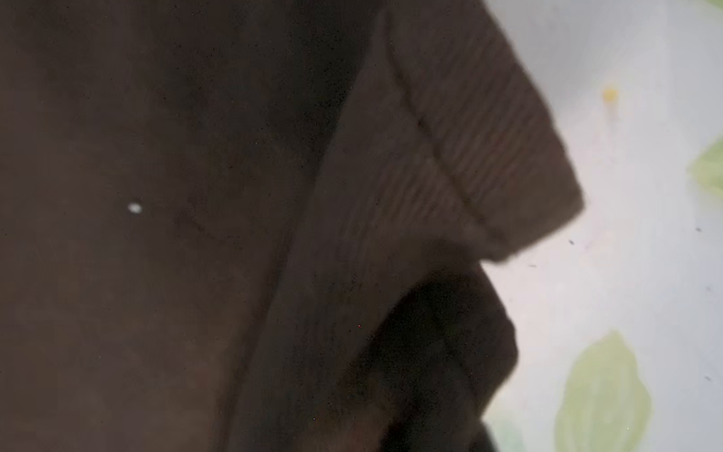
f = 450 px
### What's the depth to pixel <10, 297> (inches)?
5.4 in

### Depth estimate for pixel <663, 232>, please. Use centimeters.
12.7 cm

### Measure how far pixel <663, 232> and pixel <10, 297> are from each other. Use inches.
7.3 in

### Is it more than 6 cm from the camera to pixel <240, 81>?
yes

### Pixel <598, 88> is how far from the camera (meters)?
0.117 m

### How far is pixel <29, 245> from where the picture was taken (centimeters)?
13.1 cm

